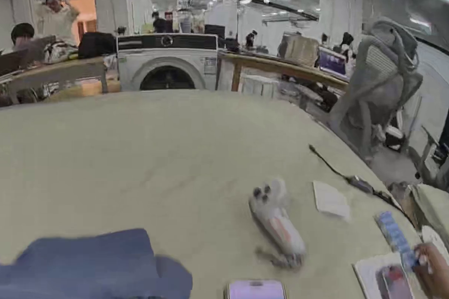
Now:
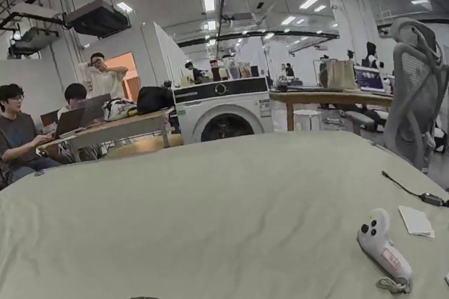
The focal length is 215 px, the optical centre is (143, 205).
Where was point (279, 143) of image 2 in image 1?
[208, 100]
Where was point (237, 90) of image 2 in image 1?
[184, 44]
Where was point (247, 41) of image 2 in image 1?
[221, 1]
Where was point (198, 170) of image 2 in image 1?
[117, 119]
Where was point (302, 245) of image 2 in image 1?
[185, 200]
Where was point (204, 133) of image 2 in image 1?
[144, 83]
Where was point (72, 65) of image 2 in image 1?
[29, 3]
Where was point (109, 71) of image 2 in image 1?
[63, 12]
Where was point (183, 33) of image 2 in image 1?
out of view
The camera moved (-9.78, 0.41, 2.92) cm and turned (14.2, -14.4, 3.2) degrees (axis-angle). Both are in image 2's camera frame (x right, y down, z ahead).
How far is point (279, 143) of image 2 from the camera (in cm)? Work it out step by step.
Match in image 1: (208, 100)
Lens distortion: too large to triangulate
Estimated depth ≈ 72.3 cm
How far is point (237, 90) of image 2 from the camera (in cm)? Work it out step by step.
Match in image 1: (184, 44)
Lens distortion: too large to triangulate
Estimated depth ≈ 106.0 cm
